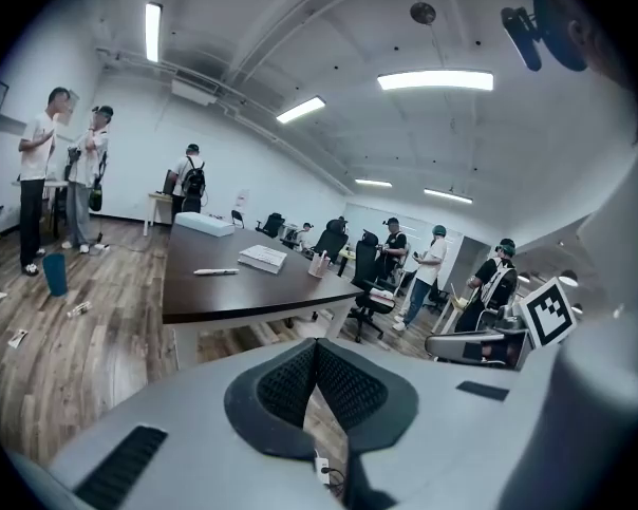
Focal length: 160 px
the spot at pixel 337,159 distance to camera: 4.81 meters
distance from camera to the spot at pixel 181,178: 1.84 meters
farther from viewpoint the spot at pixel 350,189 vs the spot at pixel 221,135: the spot at pixel 350,189
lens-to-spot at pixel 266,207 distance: 4.36 meters
